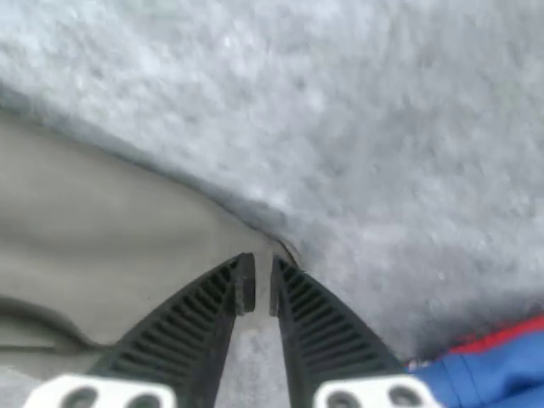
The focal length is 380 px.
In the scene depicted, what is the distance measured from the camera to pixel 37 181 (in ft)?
0.461

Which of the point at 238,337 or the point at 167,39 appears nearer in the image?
the point at 167,39

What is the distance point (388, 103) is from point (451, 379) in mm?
106

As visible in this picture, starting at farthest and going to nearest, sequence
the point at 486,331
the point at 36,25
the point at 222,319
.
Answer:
the point at 486,331 → the point at 36,25 → the point at 222,319

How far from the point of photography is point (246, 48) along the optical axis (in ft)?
0.401

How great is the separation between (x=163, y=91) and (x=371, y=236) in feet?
0.308

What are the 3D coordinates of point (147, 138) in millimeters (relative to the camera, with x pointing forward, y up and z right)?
(139, 24, -48)

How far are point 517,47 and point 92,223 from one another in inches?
6.20

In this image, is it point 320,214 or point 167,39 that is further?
point 320,214

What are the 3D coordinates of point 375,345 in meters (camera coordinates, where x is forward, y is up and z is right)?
(0.089, -0.033, 0.022)

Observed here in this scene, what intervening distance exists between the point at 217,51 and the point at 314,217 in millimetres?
69

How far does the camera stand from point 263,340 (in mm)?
182

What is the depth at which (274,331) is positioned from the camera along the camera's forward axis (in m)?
0.179

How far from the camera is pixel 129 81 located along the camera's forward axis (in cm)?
13.0

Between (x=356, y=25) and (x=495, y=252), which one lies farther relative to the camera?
(x=495, y=252)

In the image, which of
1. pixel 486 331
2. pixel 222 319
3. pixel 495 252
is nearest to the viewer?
pixel 222 319

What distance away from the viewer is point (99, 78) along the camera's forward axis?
131 millimetres

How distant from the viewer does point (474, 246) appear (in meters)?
0.150

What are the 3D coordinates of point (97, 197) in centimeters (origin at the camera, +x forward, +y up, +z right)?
(14.3, 0.3, -6.8)

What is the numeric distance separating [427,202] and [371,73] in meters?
0.053

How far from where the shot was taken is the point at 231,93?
129mm

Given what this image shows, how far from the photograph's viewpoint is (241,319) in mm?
178

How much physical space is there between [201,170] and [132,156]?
2.6cm
